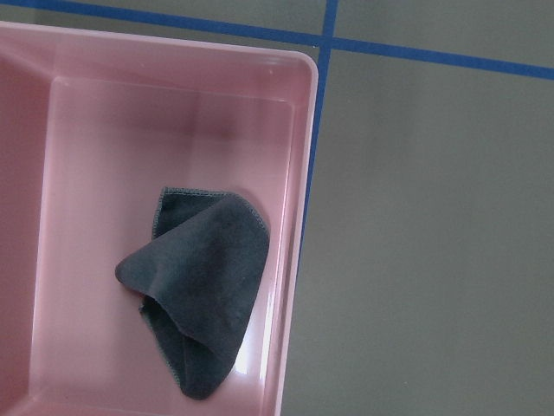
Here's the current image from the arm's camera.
### Tell me how far into the scene pixel (421, 65) sits, measured from the camera.
Approx. 362 millimetres.

### Tell me how far into the scene pixel (236, 299) sits, measured from the camera.
Approx. 356 millimetres.

### Tell me how far into the scene pixel (13, 268) sits, measured from the camera.
Approx. 344 millimetres.

### Tell me how far into the scene pixel (141, 155) sits, measured from the camera.
Approx. 365 millimetres.

### Tell me how far into the scene pixel (346, 223) sits, measured from the camera.
Approx. 371 millimetres.

### Tell me how far into the scene pixel (537, 221) sits, measured from the camera.
Approx. 370 millimetres.

### Estimate how far from the lens pixel (375, 23) is.
Approx. 359 millimetres.

